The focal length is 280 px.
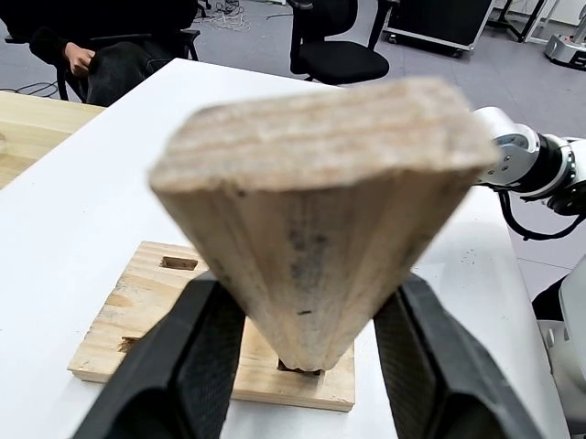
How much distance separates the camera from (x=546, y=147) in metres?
0.28

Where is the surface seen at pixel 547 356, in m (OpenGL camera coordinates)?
(0.259, -0.122, -0.290)

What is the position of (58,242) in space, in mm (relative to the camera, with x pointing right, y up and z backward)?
(-282, -3, -321)

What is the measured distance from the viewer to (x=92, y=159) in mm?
415

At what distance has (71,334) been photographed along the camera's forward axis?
261mm

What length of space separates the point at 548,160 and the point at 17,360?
21.56 inches

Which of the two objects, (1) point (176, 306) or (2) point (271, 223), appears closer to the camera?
(2) point (271, 223)

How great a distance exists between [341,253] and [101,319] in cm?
28.2

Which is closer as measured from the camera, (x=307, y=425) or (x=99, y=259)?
(x=307, y=425)

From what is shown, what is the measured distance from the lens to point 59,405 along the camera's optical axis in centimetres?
22.6

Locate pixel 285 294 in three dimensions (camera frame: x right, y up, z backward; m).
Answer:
(-0.004, -0.012, -0.062)

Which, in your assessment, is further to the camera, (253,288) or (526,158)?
(526,158)

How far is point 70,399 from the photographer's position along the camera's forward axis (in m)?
0.23

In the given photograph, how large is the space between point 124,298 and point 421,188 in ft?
0.97

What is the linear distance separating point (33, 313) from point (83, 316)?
50mm

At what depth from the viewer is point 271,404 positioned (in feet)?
0.78

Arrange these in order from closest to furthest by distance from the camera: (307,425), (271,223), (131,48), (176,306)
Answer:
(271,223)
(176,306)
(307,425)
(131,48)

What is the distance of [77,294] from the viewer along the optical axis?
0.29 metres

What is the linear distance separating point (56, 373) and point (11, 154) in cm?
40.2

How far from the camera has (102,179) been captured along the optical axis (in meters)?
0.39

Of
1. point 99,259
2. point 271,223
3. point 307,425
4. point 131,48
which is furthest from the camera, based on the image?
point 131,48

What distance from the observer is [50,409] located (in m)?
0.22

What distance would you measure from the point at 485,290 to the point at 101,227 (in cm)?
47.2
